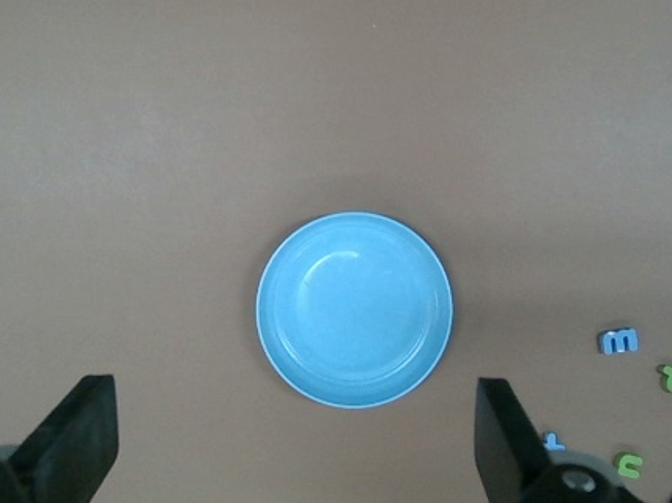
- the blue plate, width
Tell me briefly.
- 20 cm wide.
